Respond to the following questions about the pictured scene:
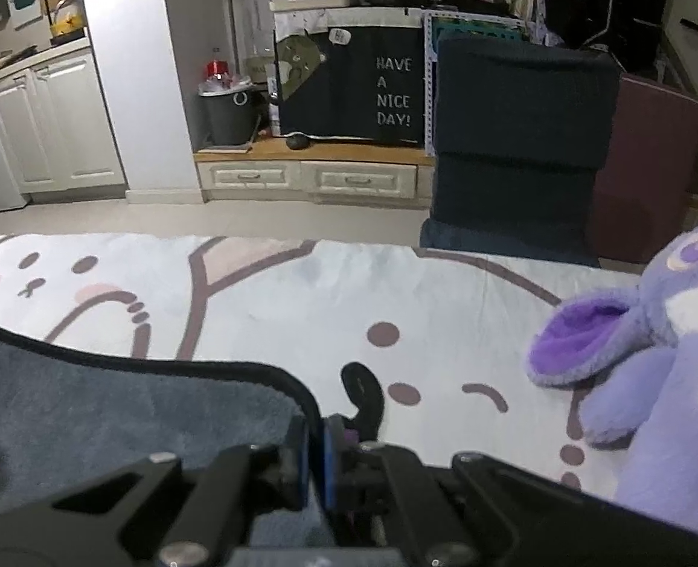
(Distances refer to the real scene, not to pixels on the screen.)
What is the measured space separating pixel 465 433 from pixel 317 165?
69.27 inches

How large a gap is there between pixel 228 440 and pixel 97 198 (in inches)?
98.63

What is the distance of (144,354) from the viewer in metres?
0.258

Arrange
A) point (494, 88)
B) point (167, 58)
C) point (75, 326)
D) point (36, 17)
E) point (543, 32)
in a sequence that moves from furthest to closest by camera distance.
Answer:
point (36, 17) → point (167, 58) → point (543, 32) → point (494, 88) → point (75, 326)

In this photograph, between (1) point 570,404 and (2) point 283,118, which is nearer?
(1) point 570,404

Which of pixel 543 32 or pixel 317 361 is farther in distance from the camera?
pixel 543 32

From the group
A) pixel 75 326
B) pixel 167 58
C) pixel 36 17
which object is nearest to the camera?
pixel 75 326

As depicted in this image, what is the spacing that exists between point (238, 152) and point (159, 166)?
1.427 feet

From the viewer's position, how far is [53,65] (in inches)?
66.52

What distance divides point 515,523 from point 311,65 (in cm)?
189.4

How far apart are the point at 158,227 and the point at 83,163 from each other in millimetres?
708

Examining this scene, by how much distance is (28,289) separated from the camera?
320mm

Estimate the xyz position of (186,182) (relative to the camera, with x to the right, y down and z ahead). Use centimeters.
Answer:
(-77.4, -49.7, 203.1)

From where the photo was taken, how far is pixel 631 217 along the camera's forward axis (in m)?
1.463

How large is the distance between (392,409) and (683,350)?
0.517 ft

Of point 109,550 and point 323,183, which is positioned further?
point 323,183

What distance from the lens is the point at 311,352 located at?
257 millimetres

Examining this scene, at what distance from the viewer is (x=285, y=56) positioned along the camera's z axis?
1.689 metres

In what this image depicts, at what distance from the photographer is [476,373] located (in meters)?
0.241

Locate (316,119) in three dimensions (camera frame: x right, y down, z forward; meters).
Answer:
(-0.132, -0.706, 1.835)

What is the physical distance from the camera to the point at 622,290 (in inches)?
9.61

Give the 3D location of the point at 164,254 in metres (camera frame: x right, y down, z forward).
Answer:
(-0.150, -0.026, 0.346)

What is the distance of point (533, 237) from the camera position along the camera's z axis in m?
0.926
